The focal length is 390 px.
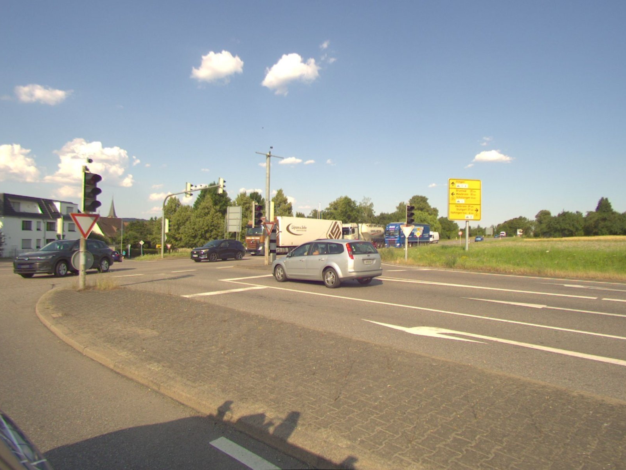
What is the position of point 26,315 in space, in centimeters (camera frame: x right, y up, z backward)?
(-578, -158, -795)

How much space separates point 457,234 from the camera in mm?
66740

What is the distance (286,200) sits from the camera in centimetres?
6128

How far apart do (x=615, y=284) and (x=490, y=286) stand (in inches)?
159

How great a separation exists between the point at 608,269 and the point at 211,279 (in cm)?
1506

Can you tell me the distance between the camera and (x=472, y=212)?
24.1m

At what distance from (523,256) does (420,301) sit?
12.5m

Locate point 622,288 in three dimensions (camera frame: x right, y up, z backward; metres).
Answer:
(8.96, -1.52, -11.23)

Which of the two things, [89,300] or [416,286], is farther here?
[416,286]

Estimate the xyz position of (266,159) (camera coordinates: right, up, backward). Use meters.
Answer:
(-2.65, 4.18, -22.13)

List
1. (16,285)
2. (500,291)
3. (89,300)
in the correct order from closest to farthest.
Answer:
(89,300), (500,291), (16,285)

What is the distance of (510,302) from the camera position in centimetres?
904

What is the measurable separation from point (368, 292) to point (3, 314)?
8471mm

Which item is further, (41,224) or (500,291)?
(41,224)

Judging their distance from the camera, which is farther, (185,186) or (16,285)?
(185,186)

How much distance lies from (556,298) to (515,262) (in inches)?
309

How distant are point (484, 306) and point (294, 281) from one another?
24.3ft

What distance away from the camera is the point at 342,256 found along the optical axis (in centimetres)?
1176

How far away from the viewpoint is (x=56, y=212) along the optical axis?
7145 centimetres

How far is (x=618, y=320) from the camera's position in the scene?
7013mm

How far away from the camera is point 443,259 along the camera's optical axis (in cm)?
2041

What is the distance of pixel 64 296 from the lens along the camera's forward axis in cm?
1020

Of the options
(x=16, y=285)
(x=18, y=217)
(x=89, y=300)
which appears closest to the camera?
(x=89, y=300)
